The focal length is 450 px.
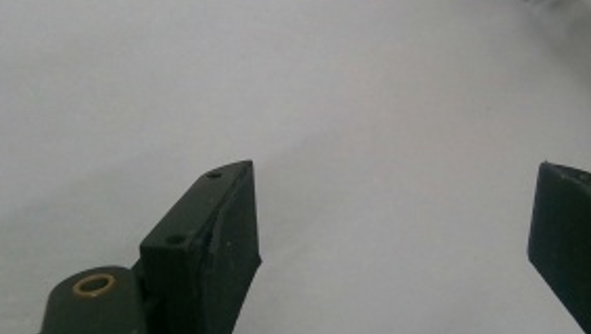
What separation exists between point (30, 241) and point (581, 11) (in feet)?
1.365

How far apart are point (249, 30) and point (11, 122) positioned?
102 millimetres

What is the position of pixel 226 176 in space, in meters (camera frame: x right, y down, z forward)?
(-0.014, 0.002, 0.095)

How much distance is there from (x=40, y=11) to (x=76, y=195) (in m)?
0.075

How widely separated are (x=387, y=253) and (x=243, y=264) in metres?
0.099

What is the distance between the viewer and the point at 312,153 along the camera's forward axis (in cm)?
19.2

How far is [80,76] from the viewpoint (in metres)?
0.173

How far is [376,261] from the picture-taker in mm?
177

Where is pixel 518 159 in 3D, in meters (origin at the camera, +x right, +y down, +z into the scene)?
(0.124, -0.004, 0.240)

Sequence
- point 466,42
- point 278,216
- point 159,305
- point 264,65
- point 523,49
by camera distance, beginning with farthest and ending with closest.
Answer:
point 523,49 > point 466,42 > point 264,65 > point 278,216 > point 159,305

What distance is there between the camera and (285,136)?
0.627 feet

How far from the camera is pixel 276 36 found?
21.7 cm

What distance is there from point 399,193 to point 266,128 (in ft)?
0.212

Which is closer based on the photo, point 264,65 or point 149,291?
point 149,291

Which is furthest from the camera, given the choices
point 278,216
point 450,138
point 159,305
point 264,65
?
point 450,138

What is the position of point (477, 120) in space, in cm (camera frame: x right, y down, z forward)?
(10.1, -2.6, 24.3)

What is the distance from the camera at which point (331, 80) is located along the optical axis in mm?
216

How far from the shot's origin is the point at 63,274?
13.9 cm

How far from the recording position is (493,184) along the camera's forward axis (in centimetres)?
22.3

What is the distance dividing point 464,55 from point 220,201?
0.228m

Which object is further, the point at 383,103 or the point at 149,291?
the point at 383,103

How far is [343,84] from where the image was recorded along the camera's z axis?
0.716 ft

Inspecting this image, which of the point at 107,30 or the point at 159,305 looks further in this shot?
the point at 107,30
